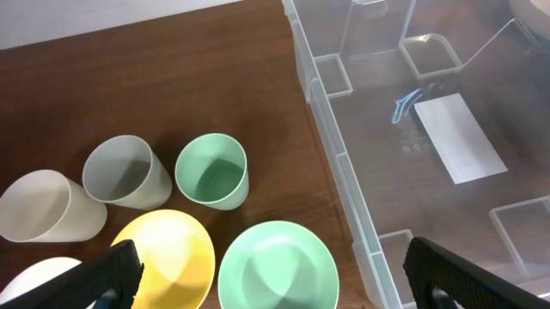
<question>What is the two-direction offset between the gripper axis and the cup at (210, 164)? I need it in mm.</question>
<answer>Left 81 mm, down 93 mm.</answer>
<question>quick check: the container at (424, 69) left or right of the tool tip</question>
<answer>Right.</answer>
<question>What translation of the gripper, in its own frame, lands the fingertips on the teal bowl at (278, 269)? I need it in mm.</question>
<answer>Right 3 mm, down 188 mm, forward 161 mm.</answer>
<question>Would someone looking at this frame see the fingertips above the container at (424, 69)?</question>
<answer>No.</answer>
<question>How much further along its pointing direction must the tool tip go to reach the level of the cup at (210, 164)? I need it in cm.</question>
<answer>~24.0 cm.</answer>
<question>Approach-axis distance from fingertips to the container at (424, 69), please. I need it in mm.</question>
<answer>~368 mm.</answer>
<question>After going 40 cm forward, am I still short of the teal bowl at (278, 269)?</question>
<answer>No.</answer>
